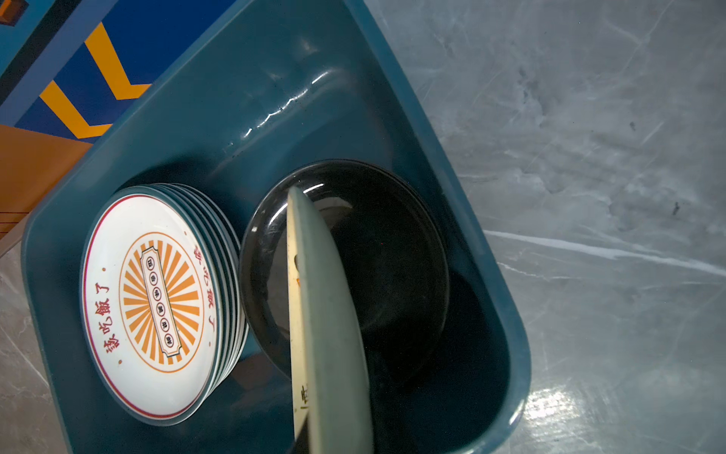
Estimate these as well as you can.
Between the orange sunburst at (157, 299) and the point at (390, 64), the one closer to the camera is the point at (390, 64).
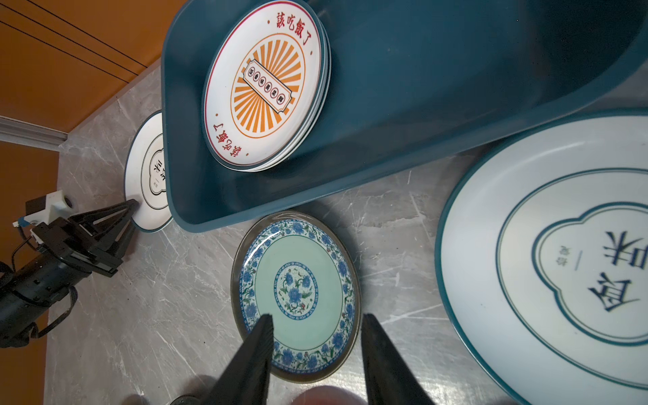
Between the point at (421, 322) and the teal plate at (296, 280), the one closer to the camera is the point at (421, 322).
